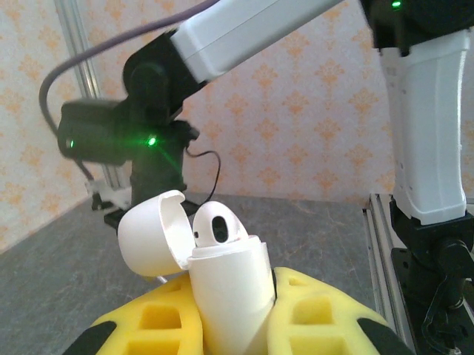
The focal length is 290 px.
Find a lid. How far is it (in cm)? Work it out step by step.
Location: (157, 244)
Edge pixels: (147, 200), (164, 275)
Apparent size = √((164 - 147)² + (275 - 200)²) = 77 px
True size ≈ 2.0 cm
Distance from the camera = focal length · true size / apparent size = 290 · 2.0 / 77 = 7.5 cm
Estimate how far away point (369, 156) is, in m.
0.66
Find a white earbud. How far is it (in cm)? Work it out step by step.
Location: (216, 225)
Edge pixels: (193, 227), (237, 219)
Apparent size = √((237 - 193)² + (227 - 219)²) = 45 px
True size ≈ 1.1 cm
Distance from the camera = focal length · true size / apparent size = 290 · 1.1 / 45 = 7.1 cm
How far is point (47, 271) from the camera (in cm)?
52.6
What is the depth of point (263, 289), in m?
0.07
